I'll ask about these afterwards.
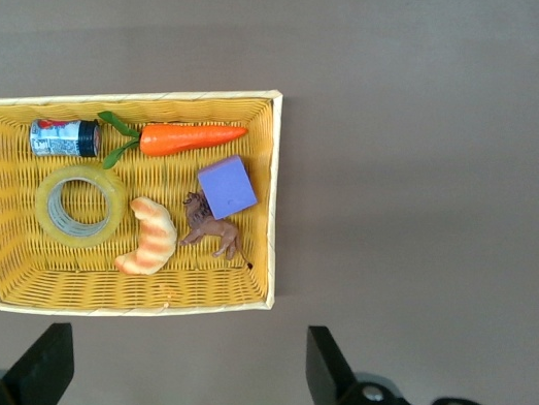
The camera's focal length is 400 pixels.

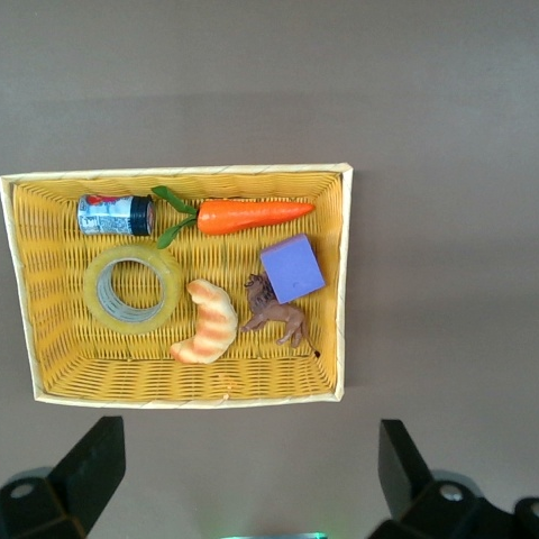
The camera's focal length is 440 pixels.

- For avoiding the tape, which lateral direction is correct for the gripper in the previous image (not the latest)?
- right
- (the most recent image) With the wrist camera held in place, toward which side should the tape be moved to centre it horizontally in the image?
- right
